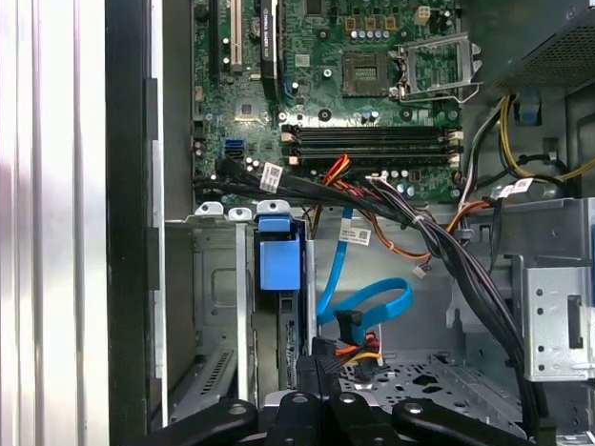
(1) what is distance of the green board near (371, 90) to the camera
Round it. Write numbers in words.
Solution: thirty-five centimetres
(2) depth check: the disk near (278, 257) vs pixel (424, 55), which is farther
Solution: pixel (424, 55)
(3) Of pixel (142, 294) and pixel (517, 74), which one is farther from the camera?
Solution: pixel (517, 74)
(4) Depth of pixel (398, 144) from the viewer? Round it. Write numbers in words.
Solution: thirty-four centimetres
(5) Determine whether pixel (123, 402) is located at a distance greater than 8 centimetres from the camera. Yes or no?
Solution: yes
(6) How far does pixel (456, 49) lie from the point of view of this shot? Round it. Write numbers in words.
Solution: thirty-five centimetres
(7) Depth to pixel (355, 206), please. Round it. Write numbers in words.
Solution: twenty-nine centimetres
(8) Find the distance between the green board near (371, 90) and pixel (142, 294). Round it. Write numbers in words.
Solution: twenty-seven centimetres
